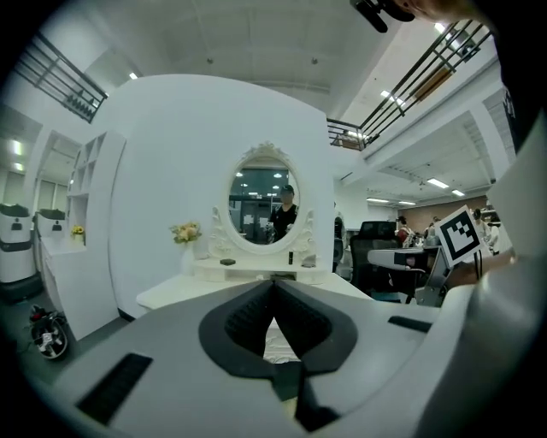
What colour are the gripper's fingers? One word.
Black

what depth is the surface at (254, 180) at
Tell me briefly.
That's 2.7 feet.

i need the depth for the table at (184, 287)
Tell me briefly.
Its depth is about 1.7 feet.

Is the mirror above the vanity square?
No, it's oval.

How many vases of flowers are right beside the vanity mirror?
There is one vase of flowers beside the mirror.

